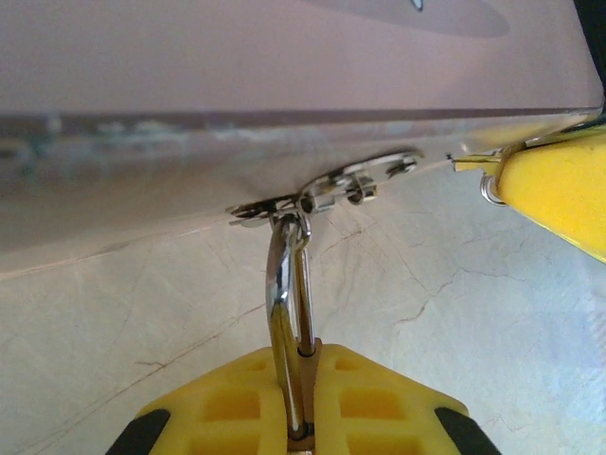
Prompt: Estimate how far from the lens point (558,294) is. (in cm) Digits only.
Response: 29.9

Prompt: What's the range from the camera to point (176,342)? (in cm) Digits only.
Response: 10.7

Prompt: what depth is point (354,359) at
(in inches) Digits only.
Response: 3.2

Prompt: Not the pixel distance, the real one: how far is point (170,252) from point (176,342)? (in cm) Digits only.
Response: 2.6

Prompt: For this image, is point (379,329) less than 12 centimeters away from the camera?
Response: No

